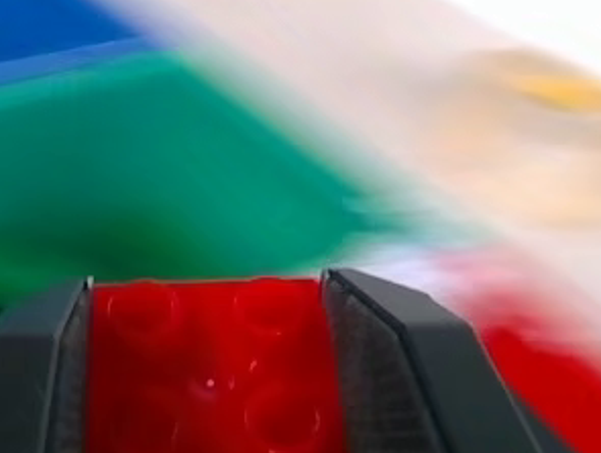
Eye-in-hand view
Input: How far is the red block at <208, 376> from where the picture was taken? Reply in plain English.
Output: Estimated at 9.3 centimetres.
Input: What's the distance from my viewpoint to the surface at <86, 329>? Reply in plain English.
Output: Depth: 8.8 centimetres.
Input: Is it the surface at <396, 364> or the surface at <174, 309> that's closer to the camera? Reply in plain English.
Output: Pretty sure it's the surface at <396, 364>.
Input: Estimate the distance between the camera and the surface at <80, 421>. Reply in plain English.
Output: Estimated at 7.6 centimetres.
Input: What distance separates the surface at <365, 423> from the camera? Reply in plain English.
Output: The depth is 8.2 centimetres.
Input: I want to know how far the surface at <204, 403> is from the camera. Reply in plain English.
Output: 9.2 centimetres from the camera.
